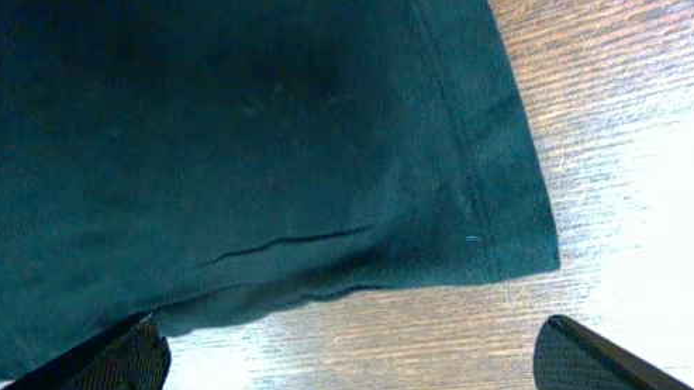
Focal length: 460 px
how about the spot at [200, 389], is it farther than 100 millimetres from the camera
True or false? Answer: True
How far from the spot at [625, 380] is the spot at [451, 196]? Answer: 101 millimetres
Distance of the spot at [596, 127] from the lens? Answer: 146 millimetres
From this vantage point, how far off is the spot at [61, 328]? Answer: 240 millimetres
How far away does the spot at [424, 227] sit from the point where this was shot? Answer: 172 millimetres
